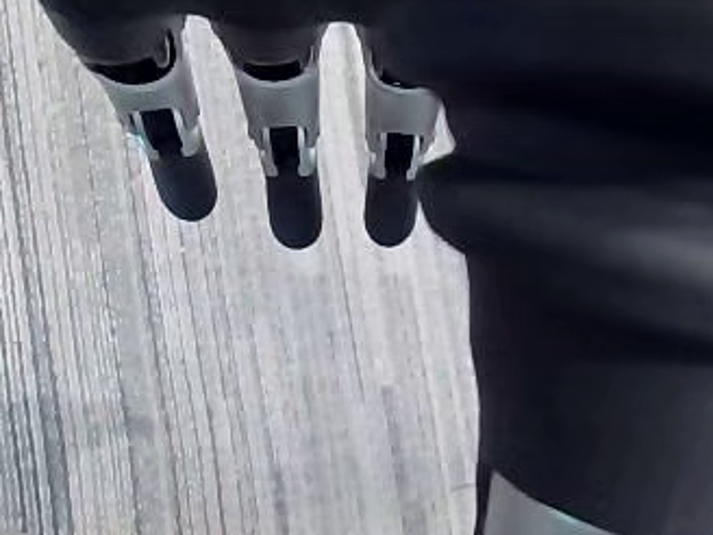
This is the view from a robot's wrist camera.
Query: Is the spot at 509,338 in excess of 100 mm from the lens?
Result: No.
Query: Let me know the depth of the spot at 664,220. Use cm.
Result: 5.1 cm.
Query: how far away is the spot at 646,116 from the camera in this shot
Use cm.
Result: 4.9 cm.
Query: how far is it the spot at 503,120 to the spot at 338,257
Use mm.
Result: 404 mm.
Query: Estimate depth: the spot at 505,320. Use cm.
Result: 6.2 cm.
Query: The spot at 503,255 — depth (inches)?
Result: 2.3 in.
